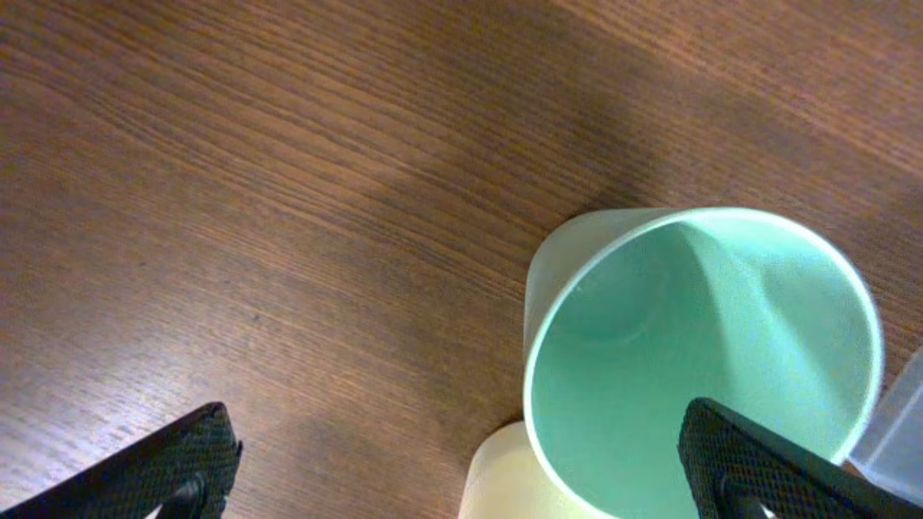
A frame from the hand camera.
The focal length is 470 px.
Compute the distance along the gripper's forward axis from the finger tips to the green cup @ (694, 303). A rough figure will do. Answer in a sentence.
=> Moving straight along its axis, the tool tip reaches the level of the green cup @ (694, 303) after 7 cm.
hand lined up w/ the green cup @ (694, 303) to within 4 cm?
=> No
